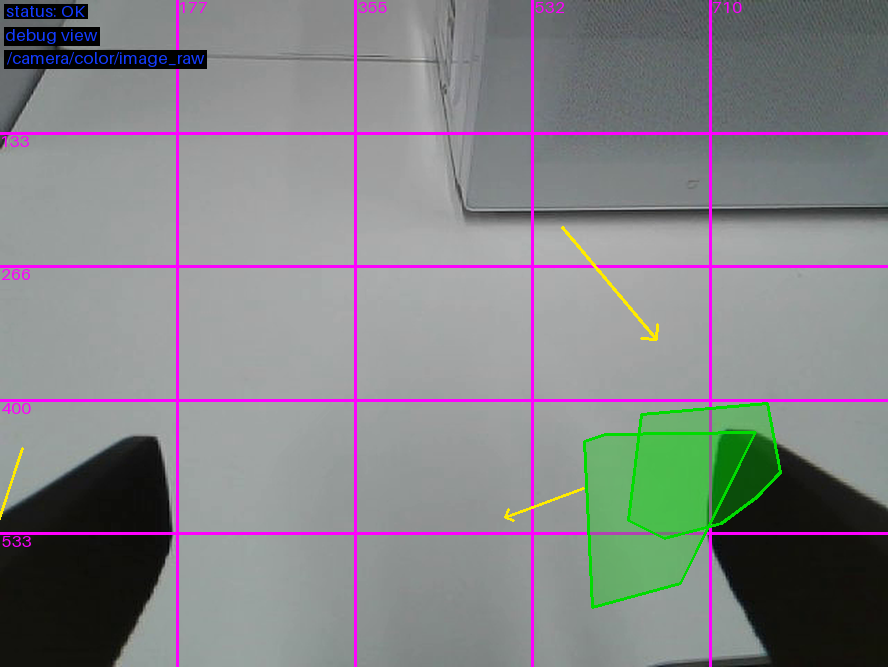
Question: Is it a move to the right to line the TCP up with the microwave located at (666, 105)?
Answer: yes

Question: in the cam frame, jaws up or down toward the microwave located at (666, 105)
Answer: up

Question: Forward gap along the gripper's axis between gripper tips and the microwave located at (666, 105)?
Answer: roughly 391 millimetres

